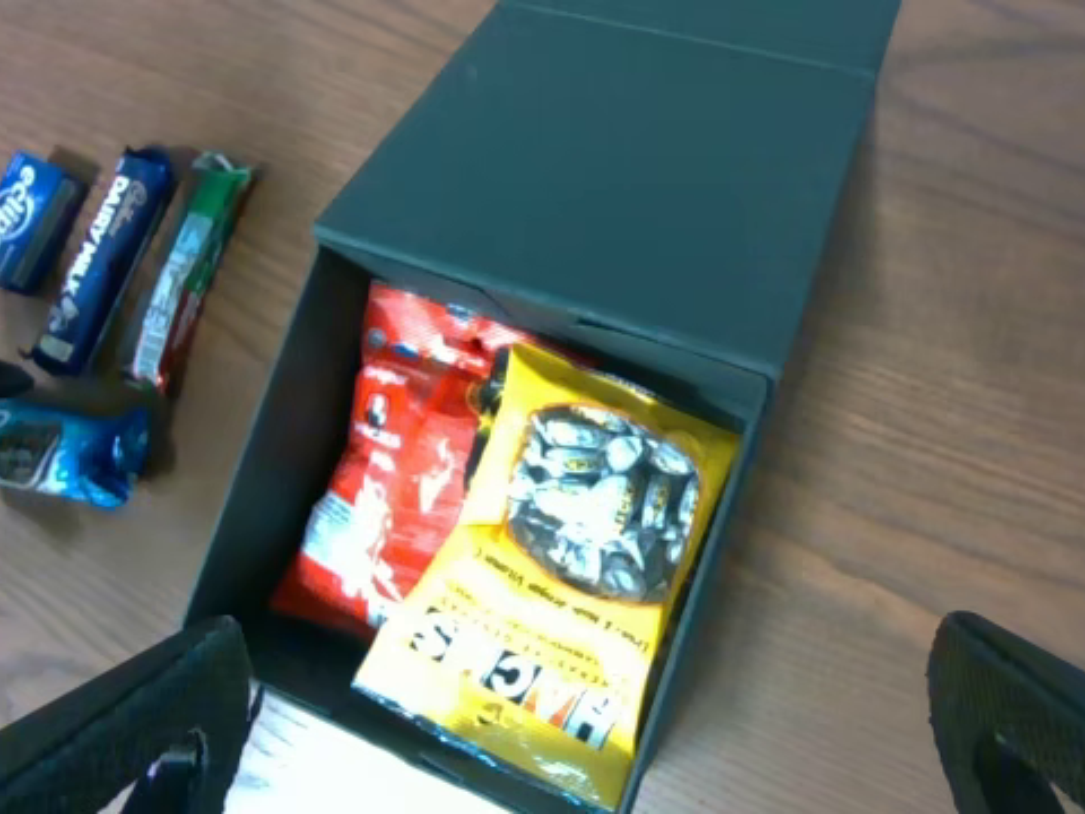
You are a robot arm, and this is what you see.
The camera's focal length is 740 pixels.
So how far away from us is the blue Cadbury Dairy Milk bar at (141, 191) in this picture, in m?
Its depth is about 0.407 m.

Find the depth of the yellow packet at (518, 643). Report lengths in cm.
That's 28.7 cm.

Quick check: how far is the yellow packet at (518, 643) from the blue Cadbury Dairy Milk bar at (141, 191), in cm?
approx 32.9 cm

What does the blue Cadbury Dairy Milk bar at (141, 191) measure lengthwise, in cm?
13.7 cm.

